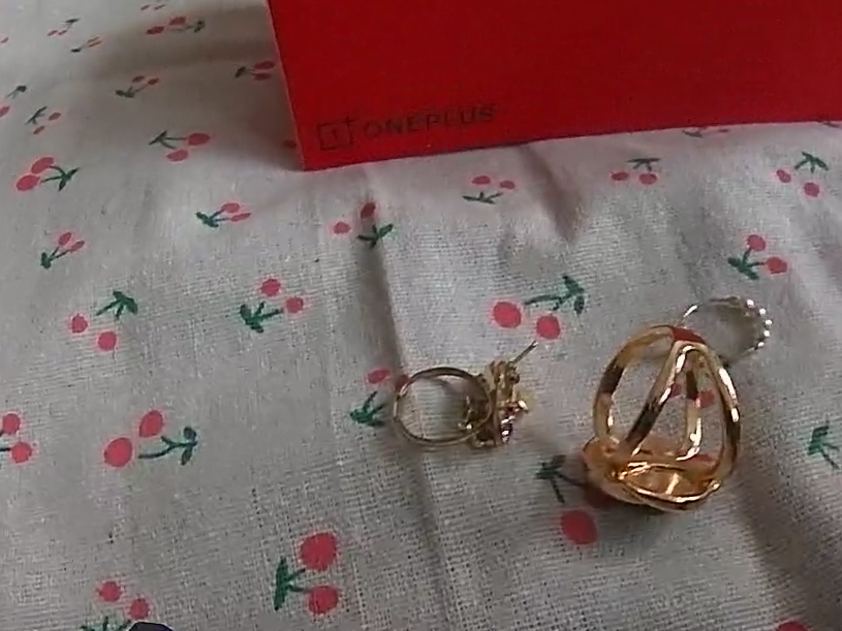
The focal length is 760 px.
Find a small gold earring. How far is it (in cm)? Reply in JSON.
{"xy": [494, 403], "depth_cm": 12.9}
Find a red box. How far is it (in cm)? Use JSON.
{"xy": [418, 39], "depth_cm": 14.6}
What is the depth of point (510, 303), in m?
0.142
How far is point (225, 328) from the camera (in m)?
0.136
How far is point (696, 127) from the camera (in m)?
0.177
